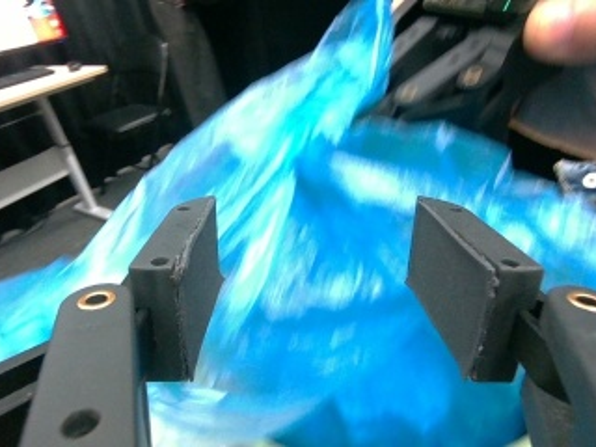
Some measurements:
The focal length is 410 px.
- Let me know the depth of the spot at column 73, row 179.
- Roughly 2.010m.
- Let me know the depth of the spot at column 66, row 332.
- Roughly 0.062m.
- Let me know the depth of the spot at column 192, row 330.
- Roughly 0.084m.
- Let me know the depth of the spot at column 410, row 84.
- Roughly 0.159m.
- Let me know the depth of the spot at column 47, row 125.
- Roughly 1.890m.
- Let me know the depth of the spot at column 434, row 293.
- Roughly 0.098m.
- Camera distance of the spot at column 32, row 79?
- Roughly 1.655m.
